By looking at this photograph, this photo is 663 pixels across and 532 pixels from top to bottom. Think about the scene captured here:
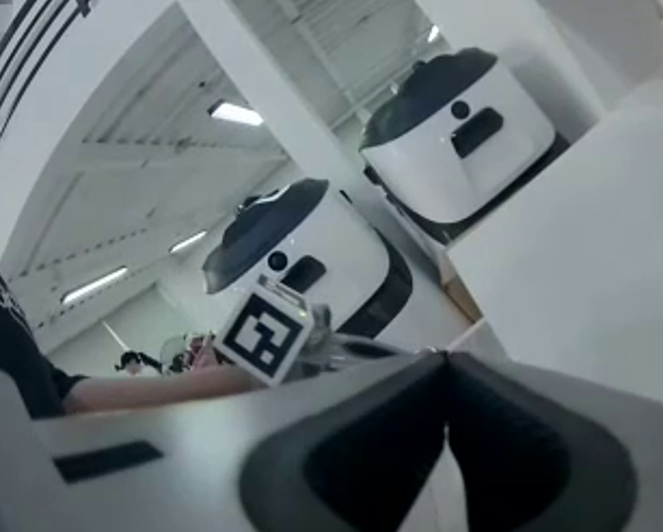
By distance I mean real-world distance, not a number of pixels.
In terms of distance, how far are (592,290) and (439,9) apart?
1.474 m

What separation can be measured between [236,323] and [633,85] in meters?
0.657

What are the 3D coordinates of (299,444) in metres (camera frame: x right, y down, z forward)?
(-0.008, 0.036, 0.068)

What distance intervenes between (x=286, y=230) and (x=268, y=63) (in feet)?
3.511

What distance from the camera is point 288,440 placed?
0.228ft

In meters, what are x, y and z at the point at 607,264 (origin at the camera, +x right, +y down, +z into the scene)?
(0.221, 0.010, 0.204)

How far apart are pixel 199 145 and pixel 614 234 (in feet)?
13.816

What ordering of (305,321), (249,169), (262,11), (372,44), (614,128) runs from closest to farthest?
1. (305,321)
2. (614,128)
3. (262,11)
4. (372,44)
5. (249,169)

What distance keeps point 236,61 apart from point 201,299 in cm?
435.8

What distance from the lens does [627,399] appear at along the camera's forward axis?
61 mm

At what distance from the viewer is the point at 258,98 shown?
1.566 m

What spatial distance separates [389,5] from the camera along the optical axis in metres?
2.821

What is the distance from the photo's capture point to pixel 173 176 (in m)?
3.909

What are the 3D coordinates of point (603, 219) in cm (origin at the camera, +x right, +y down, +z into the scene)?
(26.2, -3.5, 24.2)

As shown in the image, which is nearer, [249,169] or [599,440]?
[599,440]

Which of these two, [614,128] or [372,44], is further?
[372,44]

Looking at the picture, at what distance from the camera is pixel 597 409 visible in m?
0.060

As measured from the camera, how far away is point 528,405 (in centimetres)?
7.1

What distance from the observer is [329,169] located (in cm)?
161.0

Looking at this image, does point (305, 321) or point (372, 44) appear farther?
point (372, 44)

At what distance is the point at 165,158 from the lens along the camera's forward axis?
3468 mm

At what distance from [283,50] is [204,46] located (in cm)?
84.0

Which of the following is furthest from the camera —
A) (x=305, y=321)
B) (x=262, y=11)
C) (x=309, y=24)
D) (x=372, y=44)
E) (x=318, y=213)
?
(x=372, y=44)
